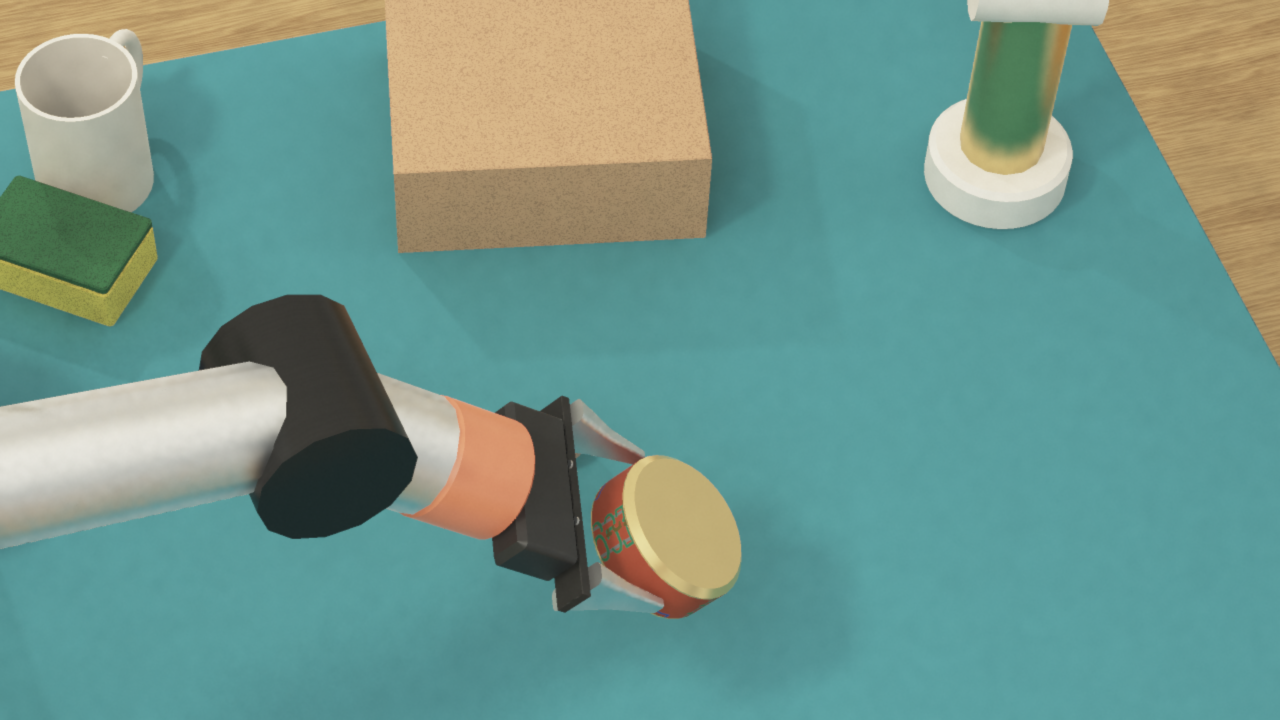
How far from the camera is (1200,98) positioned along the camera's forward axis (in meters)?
2.82

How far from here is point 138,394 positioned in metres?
1.23

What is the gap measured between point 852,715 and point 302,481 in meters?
0.41

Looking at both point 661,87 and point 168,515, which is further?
point 661,87

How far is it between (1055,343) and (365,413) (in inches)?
23.39

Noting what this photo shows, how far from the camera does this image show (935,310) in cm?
172.7

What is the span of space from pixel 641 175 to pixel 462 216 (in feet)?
0.39

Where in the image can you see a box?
(545, 123)

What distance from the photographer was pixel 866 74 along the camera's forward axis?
6.081ft

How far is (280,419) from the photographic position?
1264mm

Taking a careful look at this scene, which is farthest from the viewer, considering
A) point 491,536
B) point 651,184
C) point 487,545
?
point 651,184

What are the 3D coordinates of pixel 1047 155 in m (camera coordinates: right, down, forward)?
(0.267, -0.134, 1.766)

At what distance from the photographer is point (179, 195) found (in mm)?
1765

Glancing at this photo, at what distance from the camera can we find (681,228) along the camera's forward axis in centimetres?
174.7

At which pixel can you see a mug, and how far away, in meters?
(92, 143), 1.689 meters

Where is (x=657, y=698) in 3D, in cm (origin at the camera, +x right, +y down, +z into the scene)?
(1.0, 19.4, 154.5)

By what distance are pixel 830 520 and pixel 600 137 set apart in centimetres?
28.6

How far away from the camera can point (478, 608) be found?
157.8 cm

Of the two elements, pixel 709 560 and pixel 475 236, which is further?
pixel 475 236
